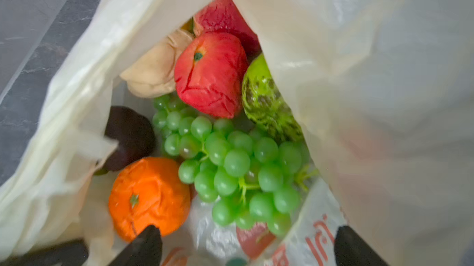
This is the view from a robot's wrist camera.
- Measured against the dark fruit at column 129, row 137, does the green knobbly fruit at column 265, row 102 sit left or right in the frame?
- right
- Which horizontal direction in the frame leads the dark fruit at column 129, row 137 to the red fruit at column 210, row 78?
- right
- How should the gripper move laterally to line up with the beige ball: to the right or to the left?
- left
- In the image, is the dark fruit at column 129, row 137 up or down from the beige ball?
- down
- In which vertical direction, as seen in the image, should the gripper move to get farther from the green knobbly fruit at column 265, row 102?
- down
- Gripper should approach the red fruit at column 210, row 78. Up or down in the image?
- up
